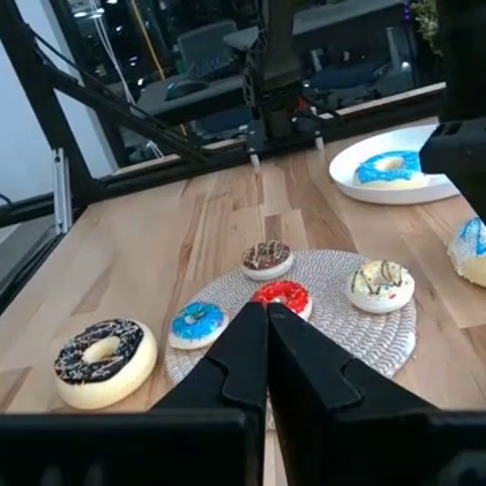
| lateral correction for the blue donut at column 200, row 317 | left |
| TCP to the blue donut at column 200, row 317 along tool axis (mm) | 207 |
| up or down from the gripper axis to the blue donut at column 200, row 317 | down |
